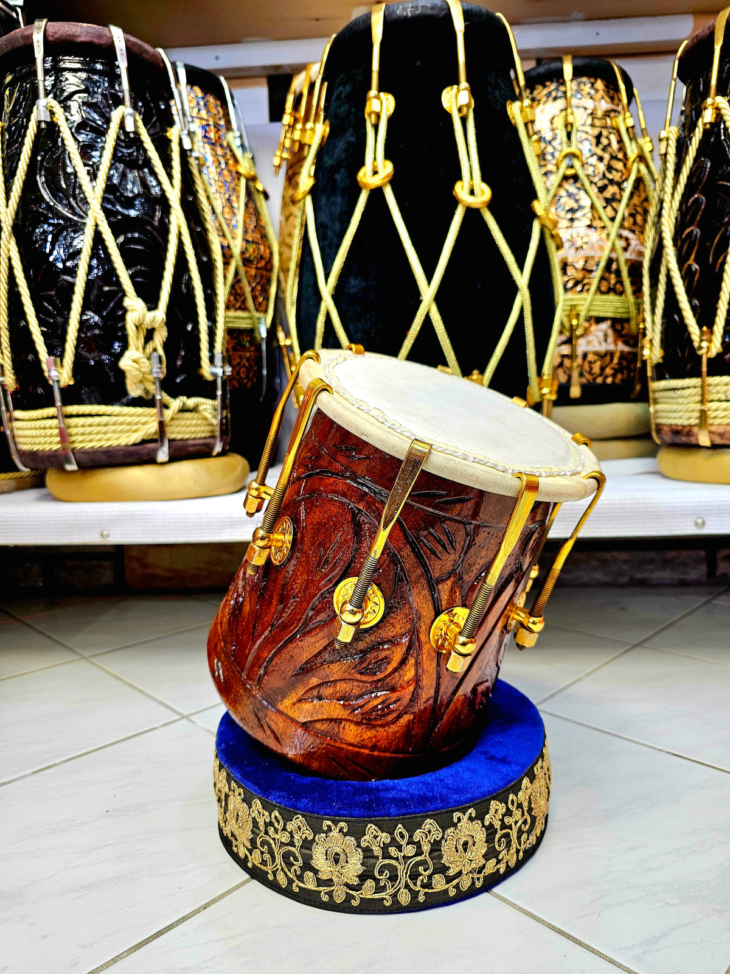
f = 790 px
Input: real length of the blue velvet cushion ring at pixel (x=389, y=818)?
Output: 21.5 centimeters
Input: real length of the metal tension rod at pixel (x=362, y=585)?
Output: 13.6 centimeters
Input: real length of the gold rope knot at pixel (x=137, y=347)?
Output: 9.6 centimeters
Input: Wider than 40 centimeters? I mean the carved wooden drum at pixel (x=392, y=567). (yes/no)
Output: No
